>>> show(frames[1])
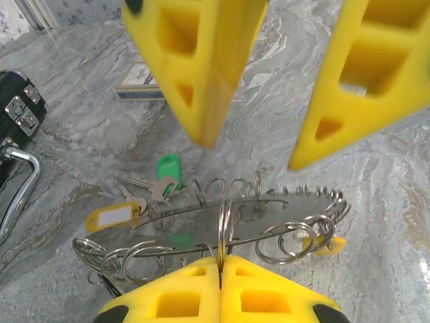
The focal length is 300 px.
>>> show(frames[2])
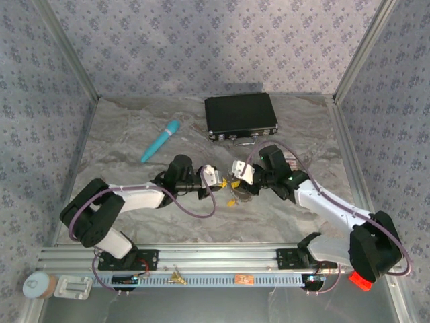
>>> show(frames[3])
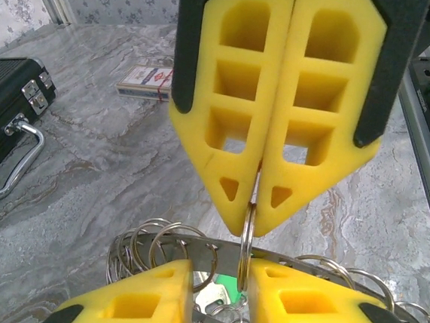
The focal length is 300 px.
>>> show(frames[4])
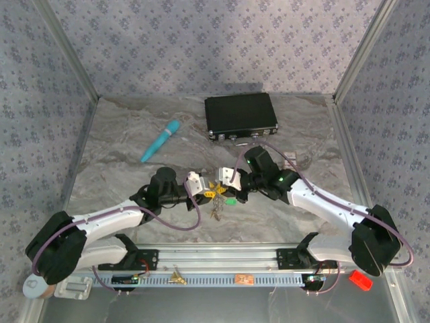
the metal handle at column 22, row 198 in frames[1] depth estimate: 27 centimetres.
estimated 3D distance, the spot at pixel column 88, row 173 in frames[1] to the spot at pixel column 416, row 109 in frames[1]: 29 centimetres.
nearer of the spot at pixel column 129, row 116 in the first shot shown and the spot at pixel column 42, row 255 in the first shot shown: The spot at pixel column 42, row 255 in the first shot shown.
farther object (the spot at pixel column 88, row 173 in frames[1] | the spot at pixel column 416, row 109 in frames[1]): The spot at pixel column 88, row 173 in frames[1].
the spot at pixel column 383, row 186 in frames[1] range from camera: 22 centimetres.
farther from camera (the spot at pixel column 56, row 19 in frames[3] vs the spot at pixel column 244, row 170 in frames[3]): The spot at pixel column 56, row 19 in frames[3].
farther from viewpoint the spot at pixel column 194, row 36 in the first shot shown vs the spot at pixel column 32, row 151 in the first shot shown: The spot at pixel column 32, row 151 in the first shot shown.
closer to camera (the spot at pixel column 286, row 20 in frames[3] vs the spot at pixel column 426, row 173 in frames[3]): The spot at pixel column 286, row 20 in frames[3].
